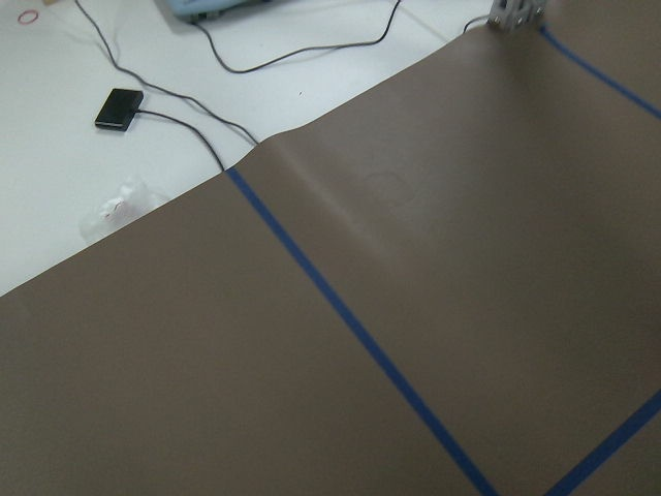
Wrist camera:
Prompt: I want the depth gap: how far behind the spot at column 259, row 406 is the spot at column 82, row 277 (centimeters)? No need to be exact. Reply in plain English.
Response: Subtracting the depth of the spot at column 259, row 406 from that of the spot at column 82, row 277 gives 7 cm.

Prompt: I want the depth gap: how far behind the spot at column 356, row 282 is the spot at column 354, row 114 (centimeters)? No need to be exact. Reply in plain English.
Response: Subtracting the depth of the spot at column 356, row 282 from that of the spot at column 354, row 114 gives 12 cm.

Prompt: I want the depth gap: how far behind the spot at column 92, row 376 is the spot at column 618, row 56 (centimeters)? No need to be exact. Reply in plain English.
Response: Subtracting the depth of the spot at column 92, row 376 from that of the spot at column 618, row 56 gives 22 cm.

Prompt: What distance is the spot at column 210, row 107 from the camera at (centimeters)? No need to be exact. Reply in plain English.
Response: The spot at column 210, row 107 sits 64 cm from the camera.

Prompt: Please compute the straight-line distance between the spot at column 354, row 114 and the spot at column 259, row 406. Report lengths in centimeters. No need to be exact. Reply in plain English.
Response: Straight-line distance, the spot at column 354, row 114 to the spot at column 259, row 406: 35 cm.

